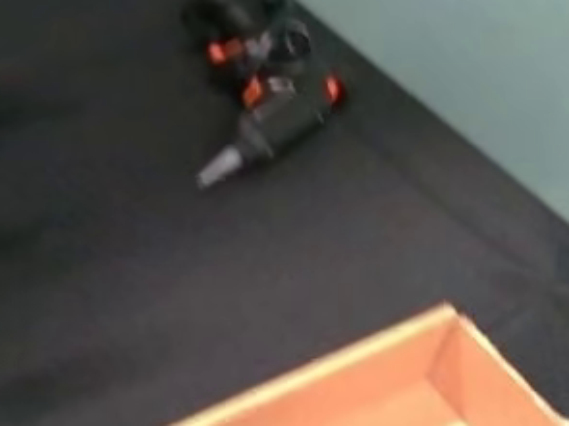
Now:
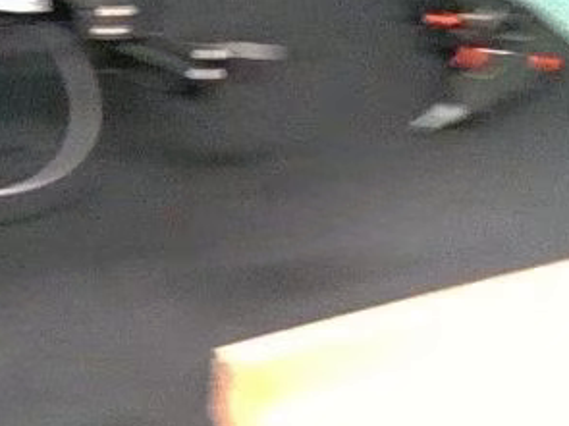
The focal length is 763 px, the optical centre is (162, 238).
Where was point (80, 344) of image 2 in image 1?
out of view
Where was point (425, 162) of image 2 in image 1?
[206, 222]
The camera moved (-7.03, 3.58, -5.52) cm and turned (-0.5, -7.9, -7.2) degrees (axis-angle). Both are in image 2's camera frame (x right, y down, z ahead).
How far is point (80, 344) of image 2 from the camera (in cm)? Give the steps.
Match in image 1: out of view, so can't triangulate
Depth ≈ 32.5 cm
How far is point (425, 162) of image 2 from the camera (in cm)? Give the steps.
Match in image 1: (206, 222)
Lens distortion: small
Corrected for the turn = (206, 222) rotated by (0.5, 7.9, 7.2) degrees = (315, 227)
Parallax in x = 315 - 425 = -110 px
Pixels from centre = 315 - 162 = 153 px
Depth = (focal length · move right - pixels from centre · move ahead) / parallax = (763 · (-7.03) - 153 · (-5.52)) / (-110) = (-5363.89 - (-844.56)) / (-110) = -4519.33 / (-110) = 41.1 cm
